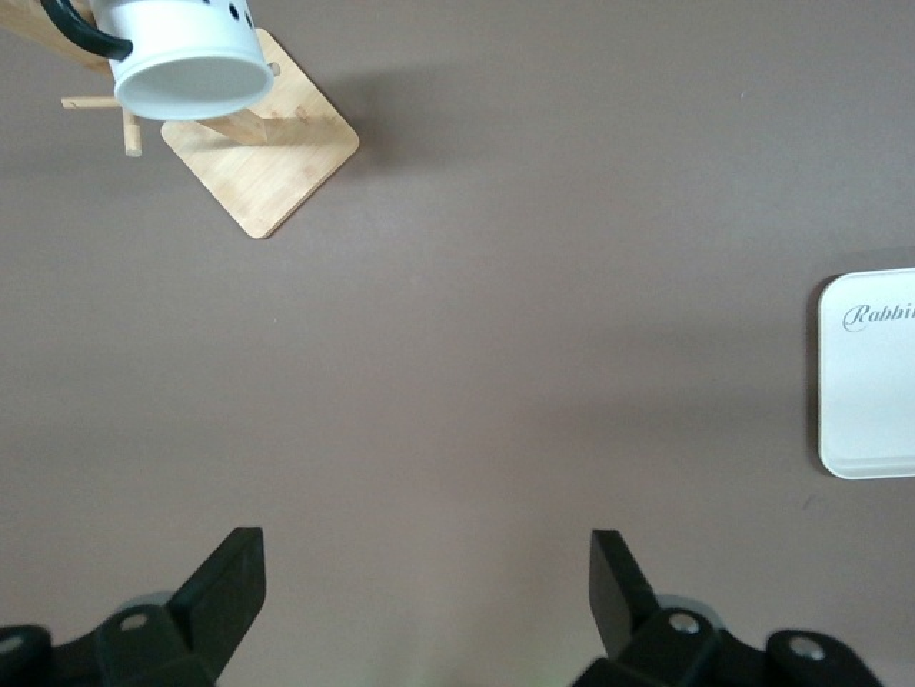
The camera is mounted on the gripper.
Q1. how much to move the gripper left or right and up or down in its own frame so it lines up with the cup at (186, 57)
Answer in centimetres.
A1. Left by 14.5 centimetres / up by 21.2 centimetres

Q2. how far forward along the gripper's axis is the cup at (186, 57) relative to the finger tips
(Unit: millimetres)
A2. 163 millimetres

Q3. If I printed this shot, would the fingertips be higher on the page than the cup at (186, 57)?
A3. No

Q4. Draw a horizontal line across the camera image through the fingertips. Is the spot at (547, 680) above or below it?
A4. Below

